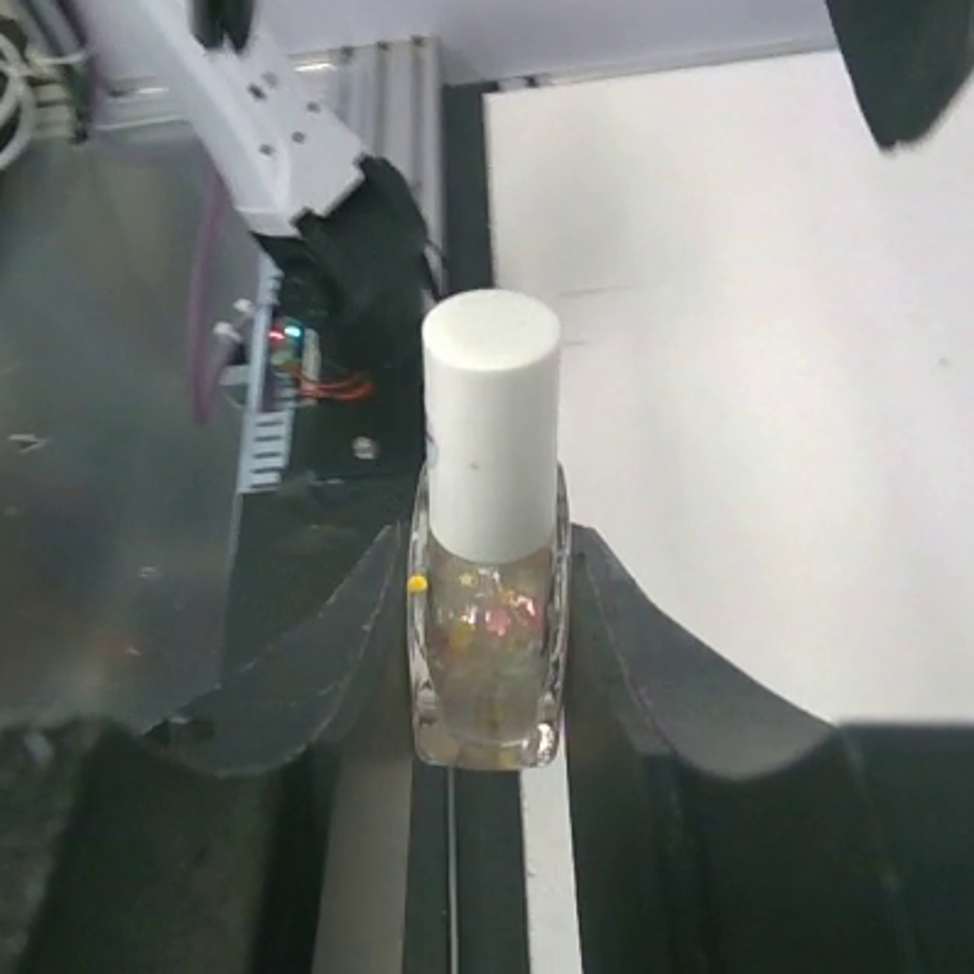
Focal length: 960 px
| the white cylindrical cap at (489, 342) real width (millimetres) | 15 |
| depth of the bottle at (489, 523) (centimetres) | 11.7 |
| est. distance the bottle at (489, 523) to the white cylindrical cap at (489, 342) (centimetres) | 2.3 |
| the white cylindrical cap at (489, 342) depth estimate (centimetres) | 10.8 |
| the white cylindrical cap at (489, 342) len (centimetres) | 3.3 |
